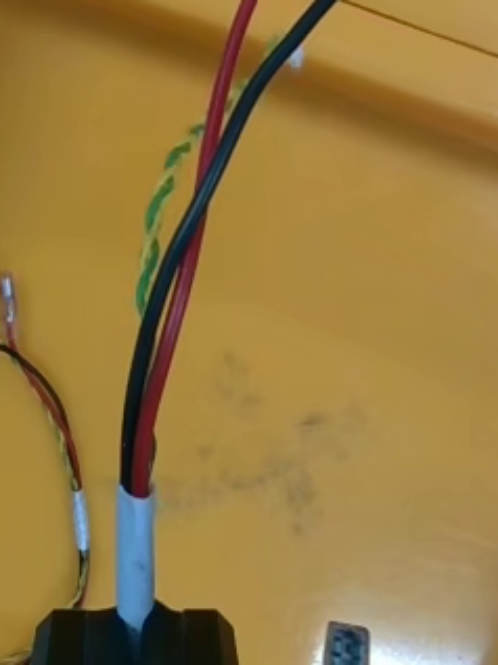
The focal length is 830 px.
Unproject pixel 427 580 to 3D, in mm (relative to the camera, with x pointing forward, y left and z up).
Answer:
(330, -65, -91)

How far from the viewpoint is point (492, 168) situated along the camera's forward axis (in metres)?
0.278

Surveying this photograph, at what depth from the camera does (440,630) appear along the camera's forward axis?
1.108 feet

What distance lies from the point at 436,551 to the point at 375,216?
0.129 metres

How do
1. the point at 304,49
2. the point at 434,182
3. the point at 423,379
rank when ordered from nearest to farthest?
the point at 304,49, the point at 434,182, the point at 423,379

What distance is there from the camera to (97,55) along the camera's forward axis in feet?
0.831

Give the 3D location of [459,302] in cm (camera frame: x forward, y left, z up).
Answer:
(29.3, -7.1, 1.1)

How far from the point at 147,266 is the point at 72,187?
3.7cm

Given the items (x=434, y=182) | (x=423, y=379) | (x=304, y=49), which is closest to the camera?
(x=304, y=49)

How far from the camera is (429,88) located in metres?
0.206

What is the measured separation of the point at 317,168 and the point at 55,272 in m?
0.094

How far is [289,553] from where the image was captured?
1.051ft

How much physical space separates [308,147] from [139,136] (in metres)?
0.055

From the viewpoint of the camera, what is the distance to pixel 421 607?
33.3 cm

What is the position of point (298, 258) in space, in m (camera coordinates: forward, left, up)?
(0.282, -0.016, 0.025)

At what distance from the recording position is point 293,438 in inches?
11.99

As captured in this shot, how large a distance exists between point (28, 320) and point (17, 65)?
8.7cm

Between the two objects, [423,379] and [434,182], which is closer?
[434,182]

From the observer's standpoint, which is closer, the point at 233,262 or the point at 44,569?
the point at 233,262

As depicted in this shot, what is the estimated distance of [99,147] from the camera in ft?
0.863

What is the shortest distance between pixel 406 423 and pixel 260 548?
7.1 cm

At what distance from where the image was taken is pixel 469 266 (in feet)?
0.948

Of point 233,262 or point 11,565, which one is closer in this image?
point 233,262
